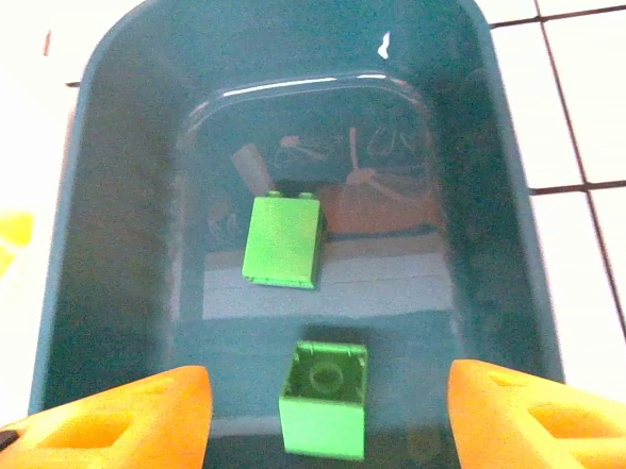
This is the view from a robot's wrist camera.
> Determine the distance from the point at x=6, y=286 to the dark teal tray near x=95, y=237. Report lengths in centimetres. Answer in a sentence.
The real-world distance between the point at x=6, y=286 and the dark teal tray near x=95, y=237 is approximately 5.0 cm.
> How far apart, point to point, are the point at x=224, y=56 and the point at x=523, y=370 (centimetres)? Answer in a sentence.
As the crow flies, the point at x=224, y=56 to the point at x=523, y=370 is 19.0 cm.
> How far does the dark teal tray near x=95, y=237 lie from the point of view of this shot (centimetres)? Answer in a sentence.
Along the camera's viewing axis, the dark teal tray near x=95, y=237 is 16.6 cm out.
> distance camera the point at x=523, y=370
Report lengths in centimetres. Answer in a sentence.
The estimated depth of the point at x=523, y=370 from the camera is 13.4 cm.
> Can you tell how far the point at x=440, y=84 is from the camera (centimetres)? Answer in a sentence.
In this image, the depth of the point at x=440, y=84 is roughly 19.1 cm.
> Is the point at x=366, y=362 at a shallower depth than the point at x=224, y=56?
yes
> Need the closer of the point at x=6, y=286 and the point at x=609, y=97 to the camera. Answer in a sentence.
Comparing how far the point at x=6, y=286 and the point at x=609, y=97 are from the camera, the nearer is the point at x=6, y=286.
